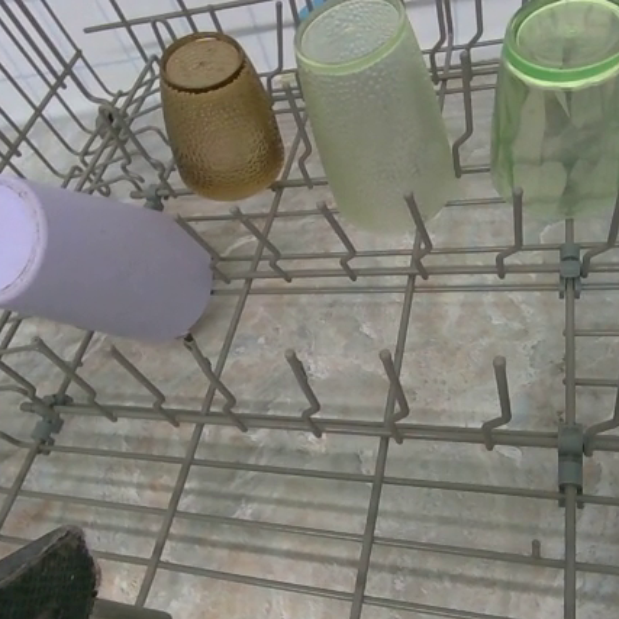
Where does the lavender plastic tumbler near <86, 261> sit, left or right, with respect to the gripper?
Going by the photo, left.
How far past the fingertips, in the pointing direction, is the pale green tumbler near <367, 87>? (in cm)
22.8 cm ahead.
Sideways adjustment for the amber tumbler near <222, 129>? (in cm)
8.4 cm left or so.
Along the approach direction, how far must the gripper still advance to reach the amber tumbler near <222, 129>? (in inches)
Roughly 11.2 in ahead of the tips.
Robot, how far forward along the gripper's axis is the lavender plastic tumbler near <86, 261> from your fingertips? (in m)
Around 0.192 m forward.
